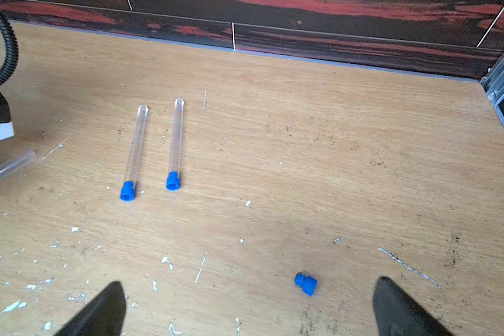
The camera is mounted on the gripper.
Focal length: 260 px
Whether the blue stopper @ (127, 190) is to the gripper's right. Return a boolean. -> false
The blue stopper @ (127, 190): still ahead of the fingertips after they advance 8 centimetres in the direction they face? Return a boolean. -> true
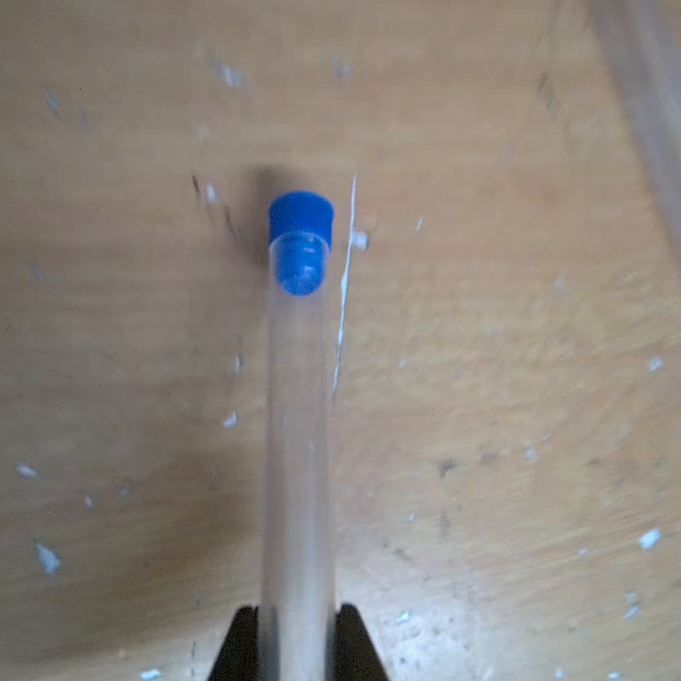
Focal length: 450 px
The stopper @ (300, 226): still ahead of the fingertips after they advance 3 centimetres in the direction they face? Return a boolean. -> true
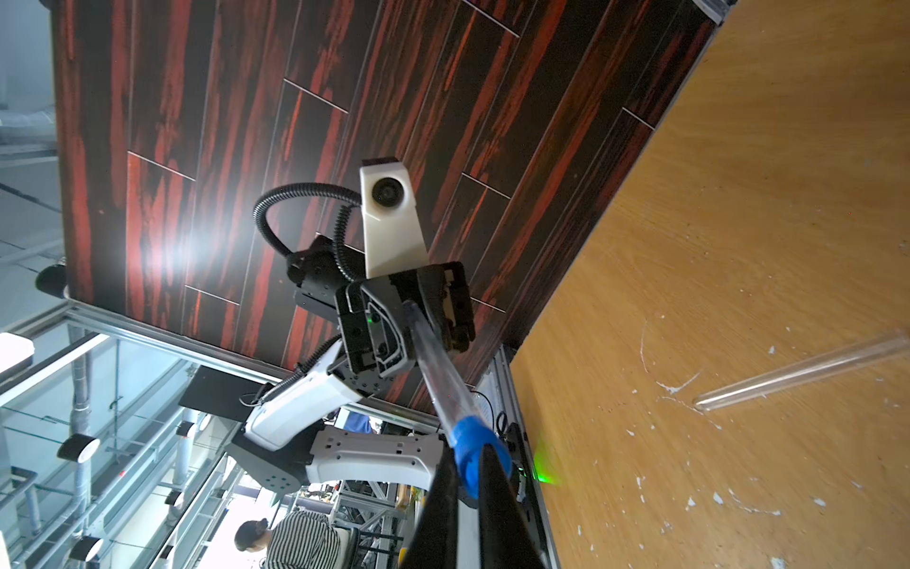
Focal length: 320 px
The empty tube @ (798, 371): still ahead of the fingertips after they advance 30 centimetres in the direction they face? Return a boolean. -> false
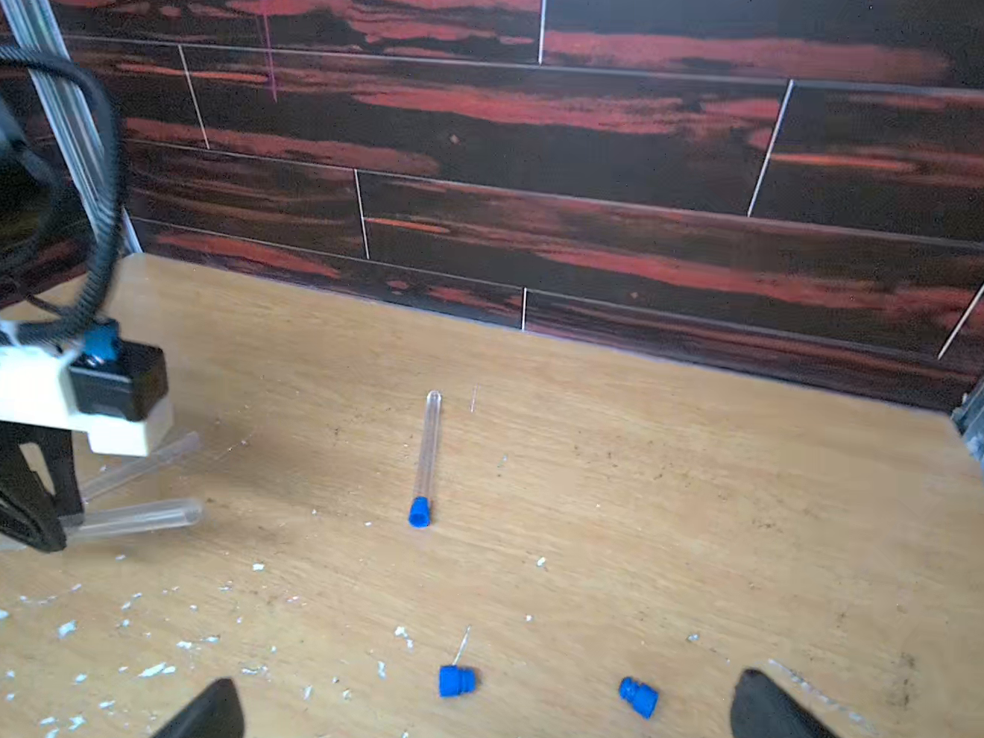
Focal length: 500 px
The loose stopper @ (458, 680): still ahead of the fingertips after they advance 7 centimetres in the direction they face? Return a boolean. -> true
